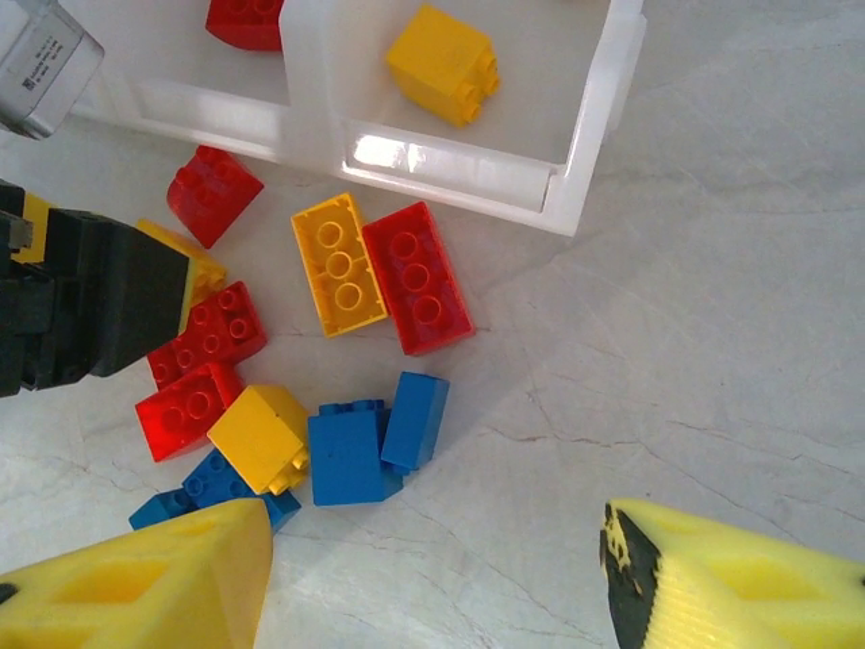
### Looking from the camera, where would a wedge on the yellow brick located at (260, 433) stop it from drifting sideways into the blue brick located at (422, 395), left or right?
right

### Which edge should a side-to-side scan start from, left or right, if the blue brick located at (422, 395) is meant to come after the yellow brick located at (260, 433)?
left

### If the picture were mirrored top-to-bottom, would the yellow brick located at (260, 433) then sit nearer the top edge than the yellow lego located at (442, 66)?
yes

